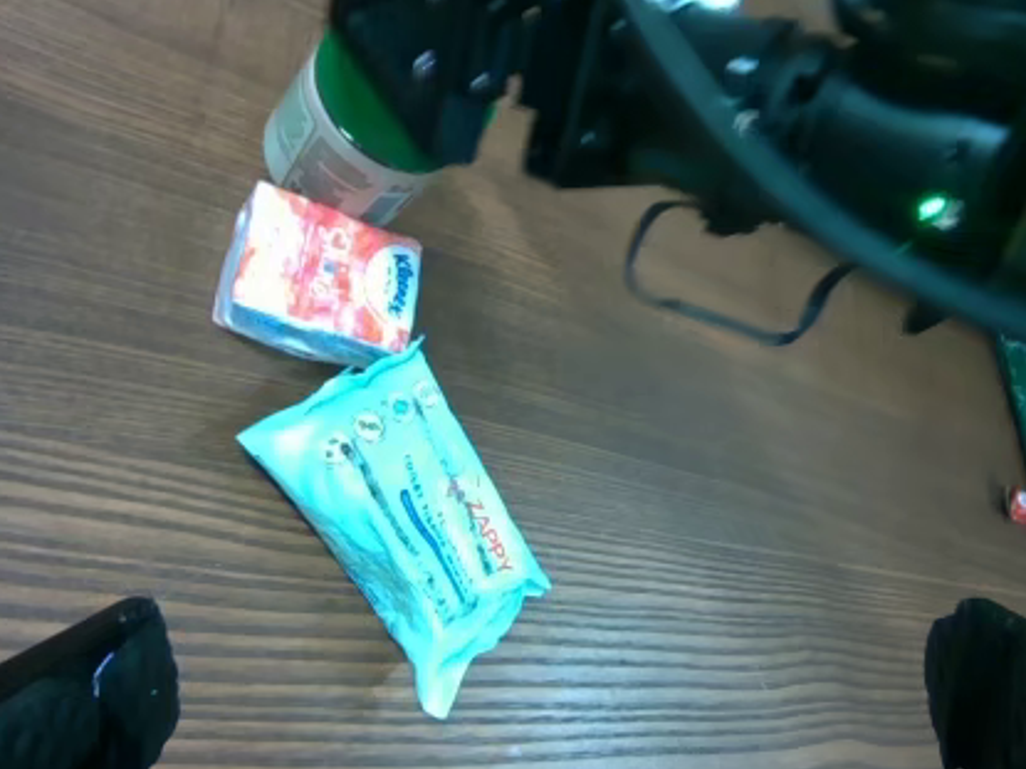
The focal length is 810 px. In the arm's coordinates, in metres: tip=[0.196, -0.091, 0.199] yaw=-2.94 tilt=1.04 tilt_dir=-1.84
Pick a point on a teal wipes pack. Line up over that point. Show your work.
Teal wipes pack: at (367, 453)
Spot straight below the gripper: (139, 680)
Offset right in the image ≈ 0.055 m
Offset up in the image ≈ 0.079 m
Image right, in the arm's axes = (cos(yaw), sin(yaw)) = (cos(-2.94), sin(-2.94)) = (-0.980, -0.200)
Image up, in the arm's axes = (-sin(yaw), cos(yaw)) = (0.200, -0.980)
Move = offset right × image right + offset up × image up = 0.055 × (-0.980, -0.200) + 0.079 × (0.200, -0.980) = (-0.038, -0.088) m
Goal = tip + move = (0.196, -0.091) + (-0.038, -0.088) = (0.158, -0.179) m
Length of the move = √((-0.038)² + (-0.088)²) = 0.096 m
Lined up already (within 0.02 m)? 0.096 ≥ 0.02, so no
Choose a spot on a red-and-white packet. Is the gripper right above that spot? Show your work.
Red-and-white packet: at (317, 295)
Spot straight below the gripper: (139, 680)
Offset right in the image ≈ 0.029 m
Offset up in the image ≈ 0.136 m
Image right, in the arm's axes = (cos(yaw), sin(yaw)) = (cos(-2.94), sin(-2.94)) = (-0.980, -0.200)
Image up, in the arm's axes = (-sin(yaw), cos(yaw)) = (0.200, -0.980)
Move = offset right × image right + offset up × image up = 0.029 × (-0.980, -0.200) + 0.136 × (0.200, -0.980) = (-0.001, -0.139) m
Goal = tip + move = (0.196, -0.091) + (-0.001, -0.139) = (0.195, -0.230) m
Length of the move = √((-0.001)² + (-0.139)²) = 0.139 m
Lined up (within 0.02 m)? 0.139 ≥ 0.02, so no
